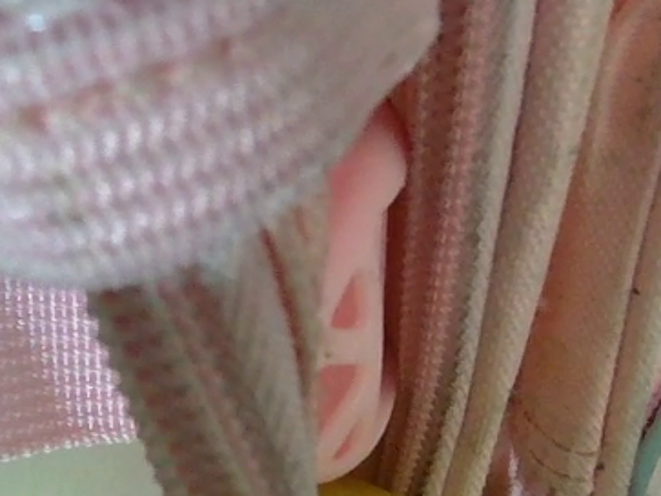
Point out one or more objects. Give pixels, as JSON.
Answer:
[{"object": "pink plastic buckle", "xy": [352, 305]}]

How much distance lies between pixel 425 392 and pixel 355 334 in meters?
0.012

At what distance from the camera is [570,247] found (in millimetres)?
93

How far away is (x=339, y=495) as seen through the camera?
3.30 inches

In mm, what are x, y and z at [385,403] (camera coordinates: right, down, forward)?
(6, 17, 80)

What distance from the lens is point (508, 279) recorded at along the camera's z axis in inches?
3.04

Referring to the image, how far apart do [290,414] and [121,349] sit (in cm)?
1.5

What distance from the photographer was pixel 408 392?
0.261 feet

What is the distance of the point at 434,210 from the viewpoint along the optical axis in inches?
2.78

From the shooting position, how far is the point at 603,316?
9.4cm

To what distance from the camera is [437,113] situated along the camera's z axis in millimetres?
67

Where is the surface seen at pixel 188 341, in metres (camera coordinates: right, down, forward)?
(-0.009, 0.006, 0.045)

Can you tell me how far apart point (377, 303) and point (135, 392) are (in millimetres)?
33

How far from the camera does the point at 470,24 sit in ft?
0.206

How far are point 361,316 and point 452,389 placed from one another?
1.5 centimetres
